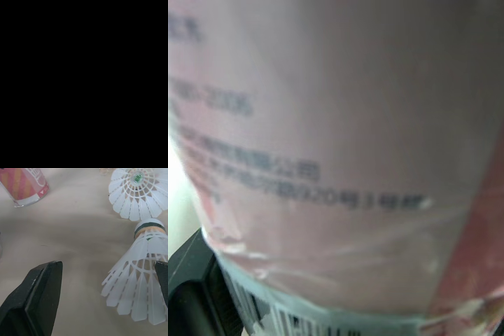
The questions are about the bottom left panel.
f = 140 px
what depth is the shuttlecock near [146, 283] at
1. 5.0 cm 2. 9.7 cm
2.
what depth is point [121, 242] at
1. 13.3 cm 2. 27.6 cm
1.
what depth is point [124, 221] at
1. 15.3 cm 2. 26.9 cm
1.
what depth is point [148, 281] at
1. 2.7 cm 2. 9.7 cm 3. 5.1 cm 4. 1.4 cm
2.
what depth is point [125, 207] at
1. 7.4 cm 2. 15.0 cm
2.
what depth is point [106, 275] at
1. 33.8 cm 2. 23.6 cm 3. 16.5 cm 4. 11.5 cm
4.
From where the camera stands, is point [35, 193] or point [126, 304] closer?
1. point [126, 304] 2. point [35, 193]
1.
